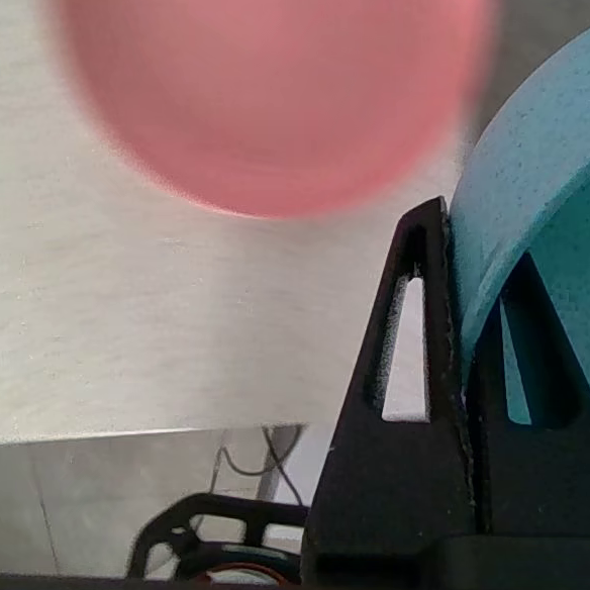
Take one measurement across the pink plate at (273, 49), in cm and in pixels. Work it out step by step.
Physical size ~ 20.4 cm
Opposite edges: (69, 49), (487, 49)
Size in the image = 487 - 69 = 418 px
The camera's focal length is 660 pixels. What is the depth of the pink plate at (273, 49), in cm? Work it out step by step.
Depth = focal length * physical size / size in the image = 660 * 20.4 / 418 = 32.2 cm
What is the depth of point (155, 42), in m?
0.33
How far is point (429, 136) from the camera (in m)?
0.34
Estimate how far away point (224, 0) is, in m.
0.33
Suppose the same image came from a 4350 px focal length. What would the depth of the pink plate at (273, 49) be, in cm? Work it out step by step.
Depth = focal length * physical size / size in the image = 4350 * 20.4 / 418 = 212.3 cm
